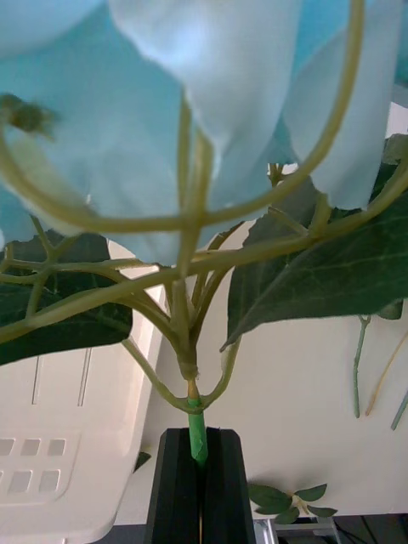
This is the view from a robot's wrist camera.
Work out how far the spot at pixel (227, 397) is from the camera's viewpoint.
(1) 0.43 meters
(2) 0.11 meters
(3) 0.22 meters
1
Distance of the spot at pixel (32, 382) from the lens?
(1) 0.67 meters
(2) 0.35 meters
2
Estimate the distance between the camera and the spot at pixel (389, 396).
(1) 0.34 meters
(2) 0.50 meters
2
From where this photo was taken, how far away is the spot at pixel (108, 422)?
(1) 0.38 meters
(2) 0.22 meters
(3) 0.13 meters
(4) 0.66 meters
1
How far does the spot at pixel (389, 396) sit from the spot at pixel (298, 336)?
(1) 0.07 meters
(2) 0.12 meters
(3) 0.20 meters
3
